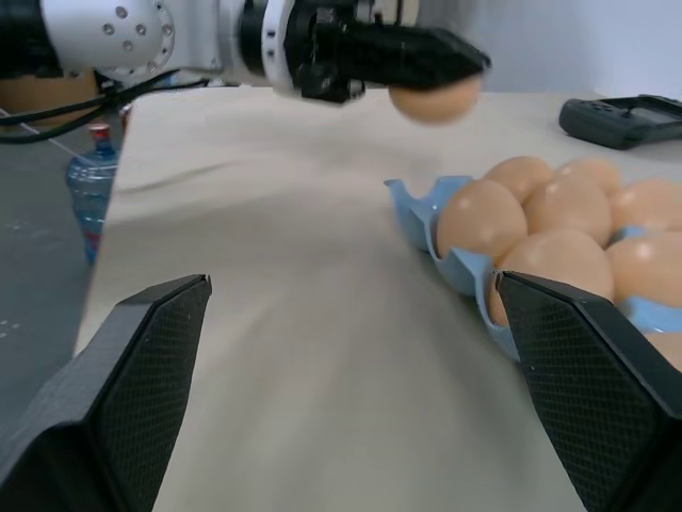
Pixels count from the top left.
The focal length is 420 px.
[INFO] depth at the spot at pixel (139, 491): 6.4cm
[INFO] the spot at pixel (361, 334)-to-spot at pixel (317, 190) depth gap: 12.7cm
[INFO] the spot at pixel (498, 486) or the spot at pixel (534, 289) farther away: The spot at pixel (498, 486)
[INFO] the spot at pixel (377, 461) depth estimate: 13.2cm
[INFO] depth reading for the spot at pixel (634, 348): 6.4cm
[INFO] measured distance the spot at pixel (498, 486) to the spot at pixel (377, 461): 3.6cm
